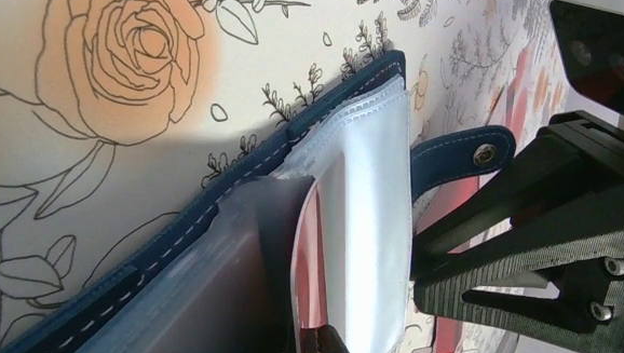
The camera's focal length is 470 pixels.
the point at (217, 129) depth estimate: 8 centimeters
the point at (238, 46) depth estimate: 8 centimeters
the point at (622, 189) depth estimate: 16 centimeters
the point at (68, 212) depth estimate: 6 centimeters
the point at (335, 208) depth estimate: 12 centimeters
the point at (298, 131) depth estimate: 10 centimeters
